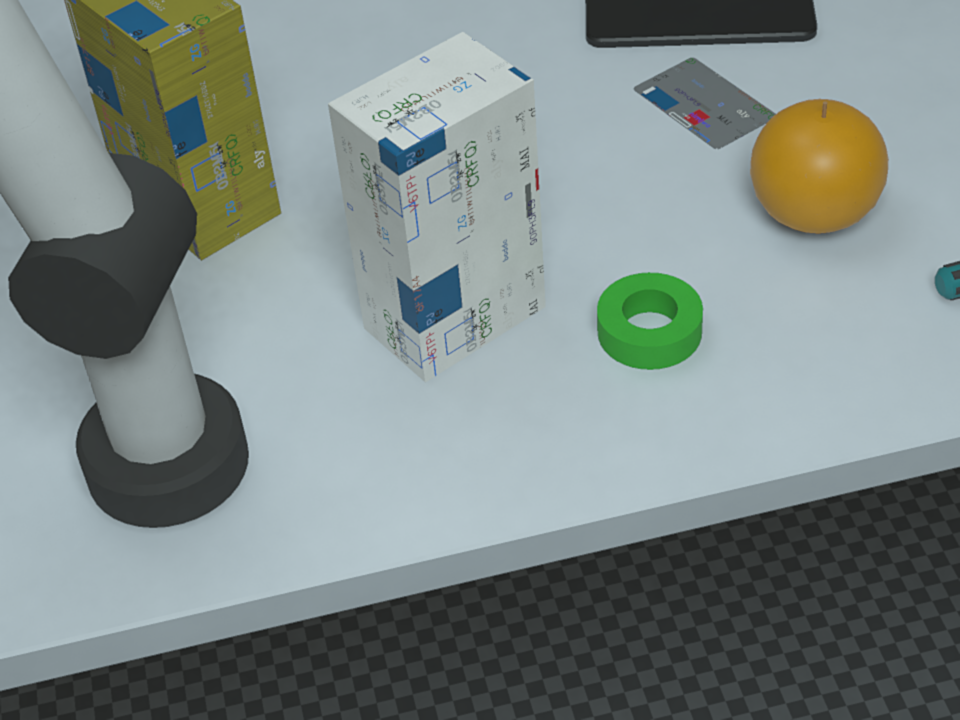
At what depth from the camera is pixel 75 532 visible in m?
0.93

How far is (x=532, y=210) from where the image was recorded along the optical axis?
0.96m

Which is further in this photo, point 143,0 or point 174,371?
point 143,0

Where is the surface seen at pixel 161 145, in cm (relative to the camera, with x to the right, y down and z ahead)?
(-18.8, -12.7, 101.9)

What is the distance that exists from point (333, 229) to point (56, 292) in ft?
0.98

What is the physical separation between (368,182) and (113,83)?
210mm

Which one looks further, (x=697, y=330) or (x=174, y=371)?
(x=697, y=330)

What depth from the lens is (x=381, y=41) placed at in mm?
1220

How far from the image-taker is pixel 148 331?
33.45 inches

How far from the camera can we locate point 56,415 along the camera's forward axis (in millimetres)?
989

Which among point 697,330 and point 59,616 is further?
point 697,330

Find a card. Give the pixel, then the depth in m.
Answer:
(704, 103), 1.146 m

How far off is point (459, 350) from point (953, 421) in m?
0.28

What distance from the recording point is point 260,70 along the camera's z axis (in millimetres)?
1205

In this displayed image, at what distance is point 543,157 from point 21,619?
44.8 cm

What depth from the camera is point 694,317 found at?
0.98m

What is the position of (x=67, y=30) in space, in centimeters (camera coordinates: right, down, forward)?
(-30.0, -24.0, 125.4)

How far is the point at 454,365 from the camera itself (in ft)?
3.27
